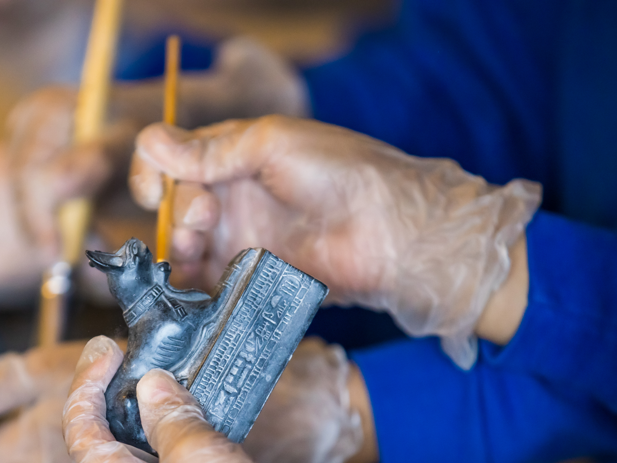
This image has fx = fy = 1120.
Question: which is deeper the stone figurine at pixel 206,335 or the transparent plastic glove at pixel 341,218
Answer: The transparent plastic glove

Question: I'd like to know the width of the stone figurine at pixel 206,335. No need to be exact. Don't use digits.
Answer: Eight centimetres

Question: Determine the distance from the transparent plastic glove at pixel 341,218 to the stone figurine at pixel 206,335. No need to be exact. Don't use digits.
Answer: Eleven centimetres

